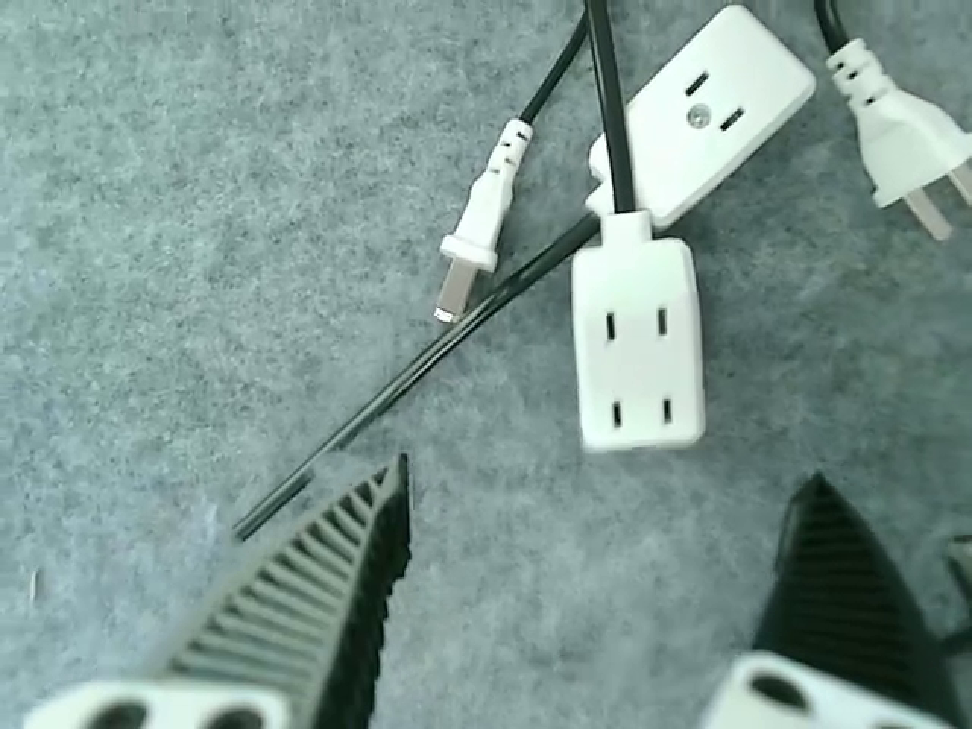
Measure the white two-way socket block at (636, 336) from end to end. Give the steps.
True size ≈ 5.6 cm
Endpoints: (629, 215), (644, 445)
Size in pixels = √((644 - 629)² + (445 - 215)²) = 230 px
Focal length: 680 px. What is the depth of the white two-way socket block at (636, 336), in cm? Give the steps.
Depth = focal length × true size / size in pixels = 680 × 5.6 / 230 = 16.6 cm
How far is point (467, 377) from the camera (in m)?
0.19
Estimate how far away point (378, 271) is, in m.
0.19
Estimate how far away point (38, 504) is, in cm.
20.4
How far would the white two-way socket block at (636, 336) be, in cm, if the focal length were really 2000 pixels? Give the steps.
Depth = focal length × true size / size in pixels = 2000 × 5.6 / 230 = 48.7 cm
